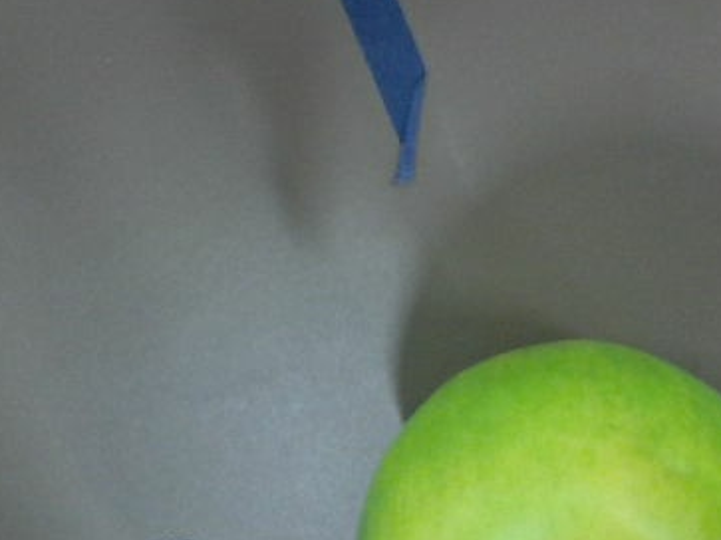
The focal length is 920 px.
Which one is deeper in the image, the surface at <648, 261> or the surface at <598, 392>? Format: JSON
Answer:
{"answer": "surface at <648, 261>"}
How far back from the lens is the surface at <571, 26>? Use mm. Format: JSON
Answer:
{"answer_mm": 166}
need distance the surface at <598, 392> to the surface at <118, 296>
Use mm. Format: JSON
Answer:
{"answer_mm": 101}
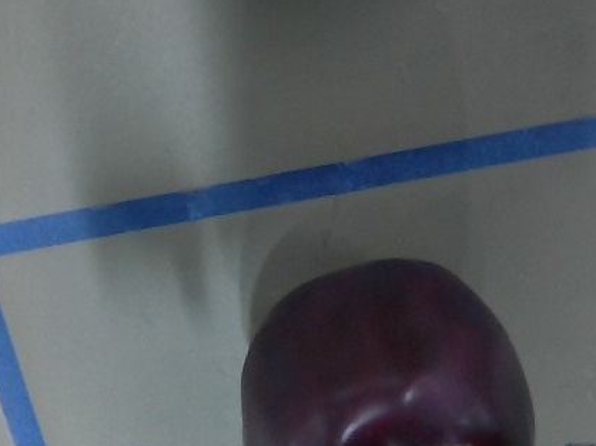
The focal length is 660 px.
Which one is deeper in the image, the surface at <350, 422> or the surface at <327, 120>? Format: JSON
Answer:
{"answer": "surface at <327, 120>"}
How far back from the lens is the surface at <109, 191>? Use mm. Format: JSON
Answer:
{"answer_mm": 196}
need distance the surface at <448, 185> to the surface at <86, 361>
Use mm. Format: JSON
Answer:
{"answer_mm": 126}
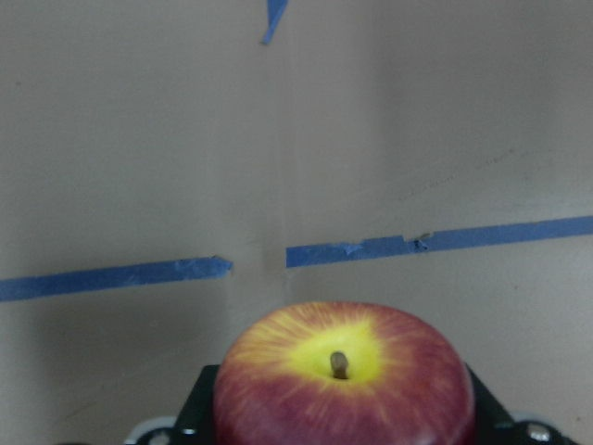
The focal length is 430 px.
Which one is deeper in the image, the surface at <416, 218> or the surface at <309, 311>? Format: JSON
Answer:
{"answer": "surface at <416, 218>"}
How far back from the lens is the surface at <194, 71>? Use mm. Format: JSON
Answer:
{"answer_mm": 191}
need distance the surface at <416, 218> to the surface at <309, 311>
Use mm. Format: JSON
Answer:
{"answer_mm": 94}
